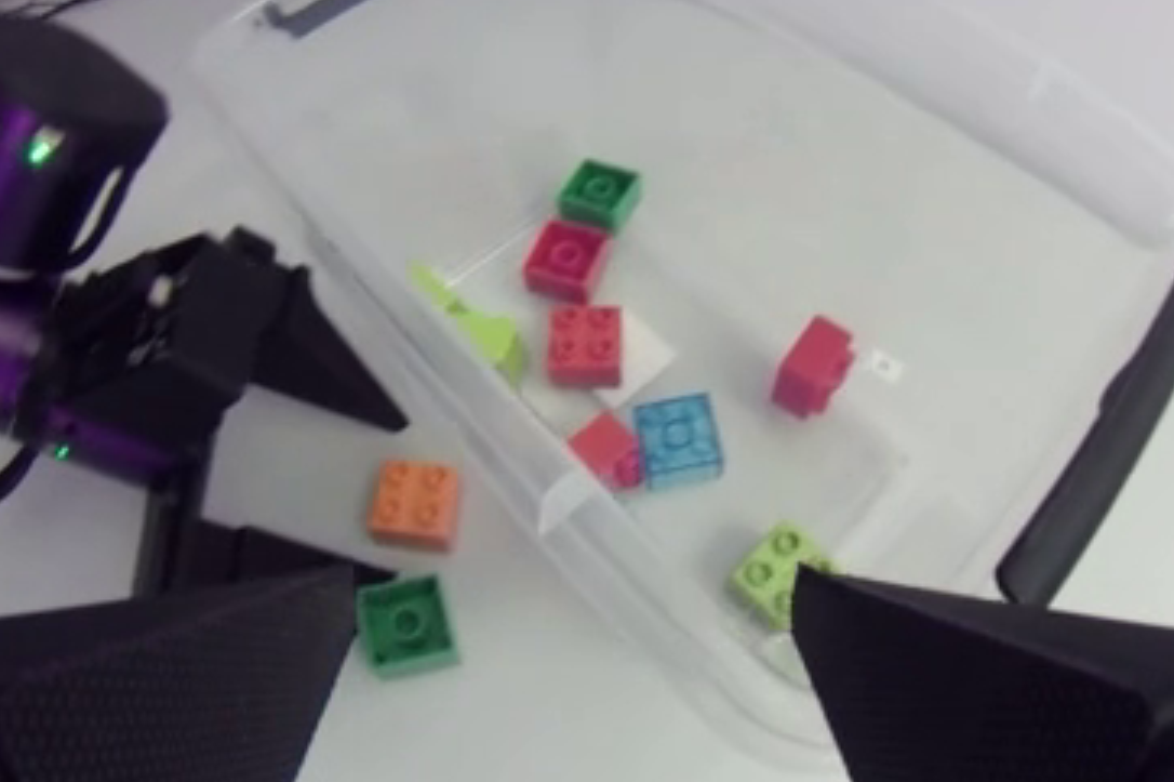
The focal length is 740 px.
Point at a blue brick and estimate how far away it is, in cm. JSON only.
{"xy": [672, 423], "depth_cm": 30.7}
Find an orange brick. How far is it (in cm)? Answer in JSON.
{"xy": [413, 511], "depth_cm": 28.1}
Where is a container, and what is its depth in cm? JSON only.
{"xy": [906, 189], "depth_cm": 26.0}
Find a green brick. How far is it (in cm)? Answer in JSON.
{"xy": [400, 611], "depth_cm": 25.6}
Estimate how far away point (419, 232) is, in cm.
34.7
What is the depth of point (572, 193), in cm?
35.3
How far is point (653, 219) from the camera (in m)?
0.37
